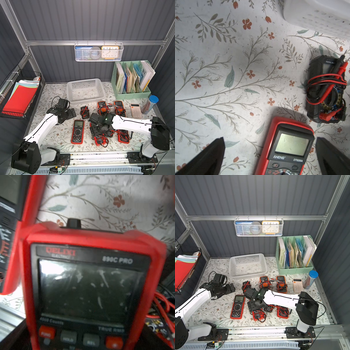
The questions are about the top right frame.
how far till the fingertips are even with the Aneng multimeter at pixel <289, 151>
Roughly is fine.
5 centimeters

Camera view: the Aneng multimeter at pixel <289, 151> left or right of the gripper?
Right

